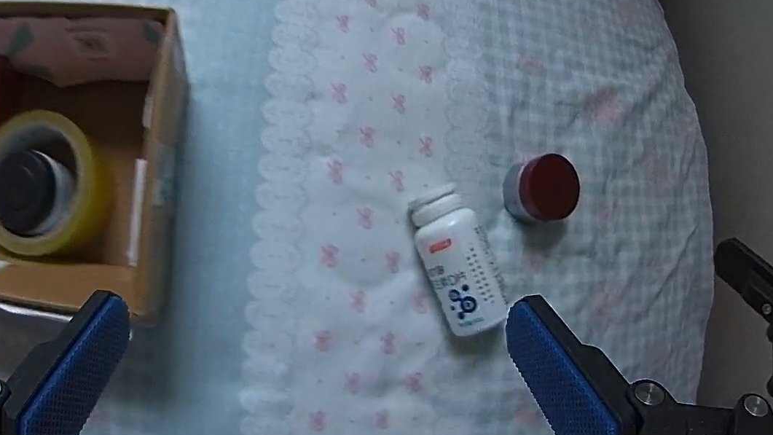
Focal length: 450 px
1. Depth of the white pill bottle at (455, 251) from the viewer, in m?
Approximately 0.290 m.
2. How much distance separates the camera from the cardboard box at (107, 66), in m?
Approximately 0.280 m.
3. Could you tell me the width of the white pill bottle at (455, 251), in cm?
Approximately 4.7 cm.
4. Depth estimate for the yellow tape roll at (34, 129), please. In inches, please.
Approximately 10.1 in.
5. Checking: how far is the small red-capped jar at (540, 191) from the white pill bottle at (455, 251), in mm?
Approximately 88 mm.
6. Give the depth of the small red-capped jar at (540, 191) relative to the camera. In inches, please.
Approximately 12.3 in.
